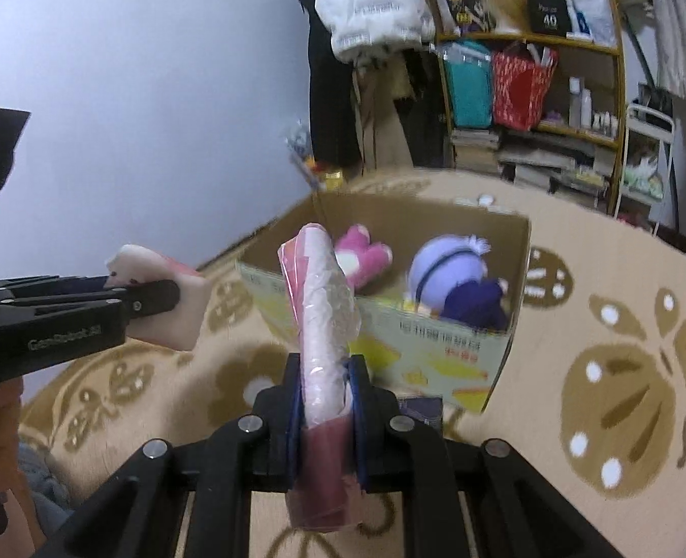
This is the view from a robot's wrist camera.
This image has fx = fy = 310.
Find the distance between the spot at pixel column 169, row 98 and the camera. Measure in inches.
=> 35 in
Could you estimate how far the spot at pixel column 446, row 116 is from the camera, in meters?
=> 1.07 m
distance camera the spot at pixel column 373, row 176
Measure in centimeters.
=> 71 cm
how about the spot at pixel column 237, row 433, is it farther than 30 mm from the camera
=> yes
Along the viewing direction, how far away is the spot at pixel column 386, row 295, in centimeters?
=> 37 cm
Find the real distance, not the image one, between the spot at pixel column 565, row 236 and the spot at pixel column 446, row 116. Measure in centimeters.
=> 89 cm
